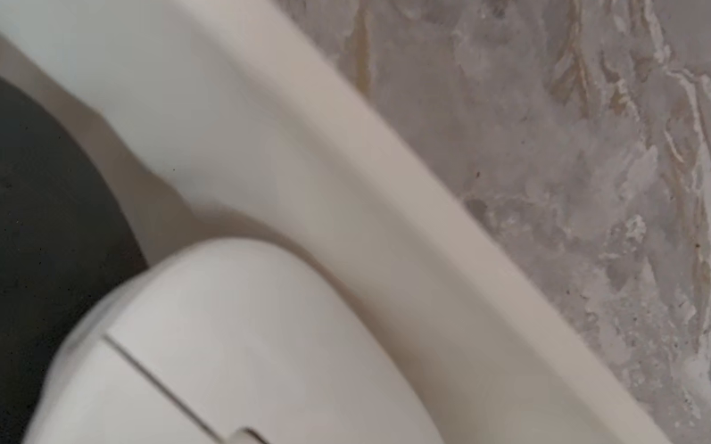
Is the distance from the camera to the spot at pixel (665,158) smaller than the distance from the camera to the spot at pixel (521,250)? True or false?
False.
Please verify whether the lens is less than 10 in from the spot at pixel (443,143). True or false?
True.
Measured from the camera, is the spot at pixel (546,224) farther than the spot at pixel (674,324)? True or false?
False.
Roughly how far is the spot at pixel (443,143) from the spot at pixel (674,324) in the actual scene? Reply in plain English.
Straight line: 4.3 in.
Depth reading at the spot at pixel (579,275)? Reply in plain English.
I'd estimate 7.0 in.
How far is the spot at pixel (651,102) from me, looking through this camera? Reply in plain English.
Roughly 7.3 in from the viewpoint.
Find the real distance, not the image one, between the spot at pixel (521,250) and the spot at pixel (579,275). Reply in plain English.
About 1.0 in.
